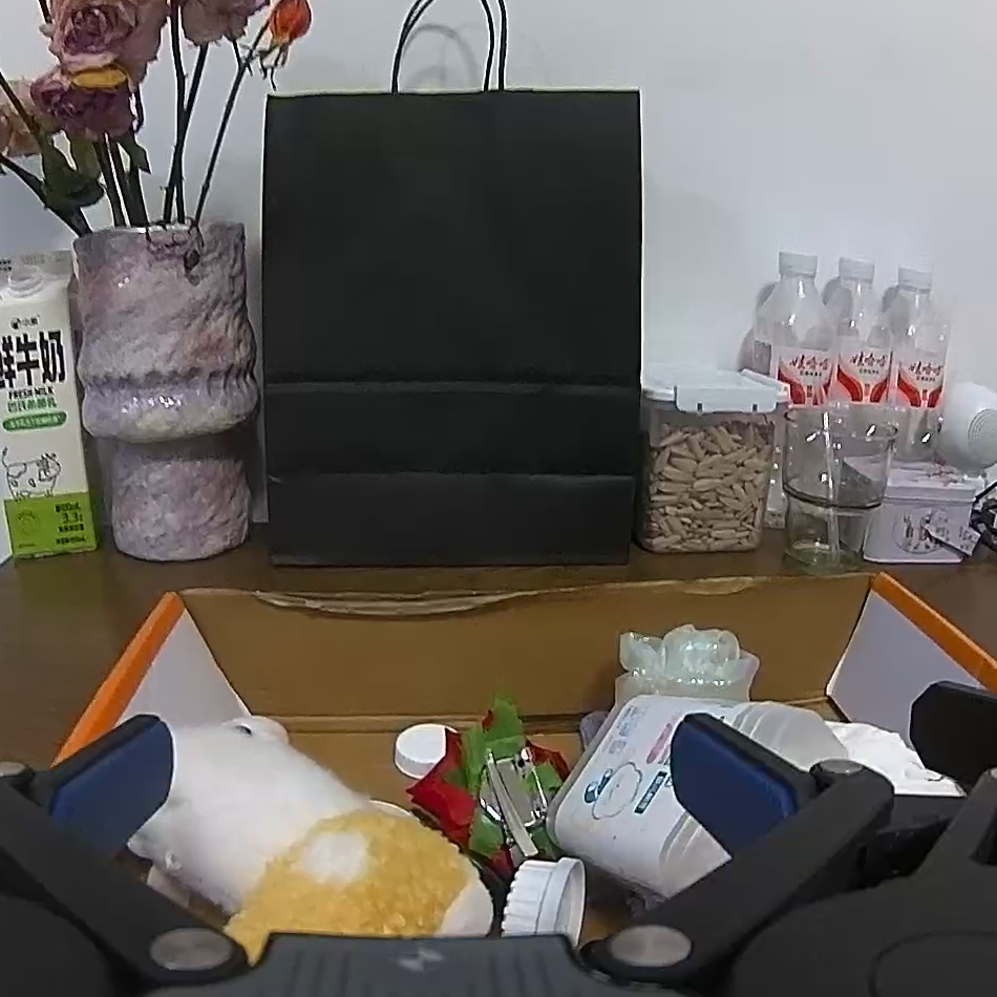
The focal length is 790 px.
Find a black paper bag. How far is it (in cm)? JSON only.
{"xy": [450, 329], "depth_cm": 50.7}
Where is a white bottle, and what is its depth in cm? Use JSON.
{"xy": [630, 789], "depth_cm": 22.8}
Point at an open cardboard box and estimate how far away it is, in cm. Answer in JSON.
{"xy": [532, 654], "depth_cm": 34.3}
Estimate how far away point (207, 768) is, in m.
0.22
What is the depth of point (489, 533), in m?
0.54
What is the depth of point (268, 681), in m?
0.35
